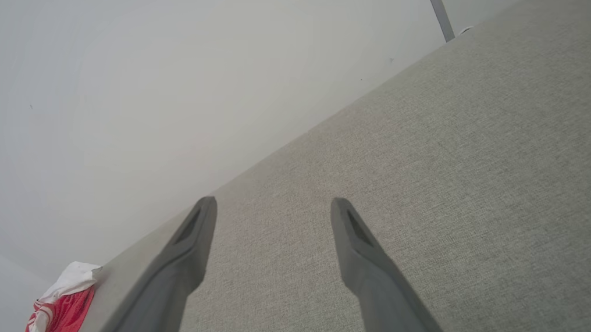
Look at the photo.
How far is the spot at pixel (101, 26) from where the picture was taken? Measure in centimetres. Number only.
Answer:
48.1
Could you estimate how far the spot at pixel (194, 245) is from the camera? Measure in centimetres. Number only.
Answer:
8.4
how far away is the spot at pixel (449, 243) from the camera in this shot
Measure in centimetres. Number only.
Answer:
19.9
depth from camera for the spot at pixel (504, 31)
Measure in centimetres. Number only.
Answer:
33.8
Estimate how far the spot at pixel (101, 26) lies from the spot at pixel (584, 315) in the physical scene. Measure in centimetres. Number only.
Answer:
67.5
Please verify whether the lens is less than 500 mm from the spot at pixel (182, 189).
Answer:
no
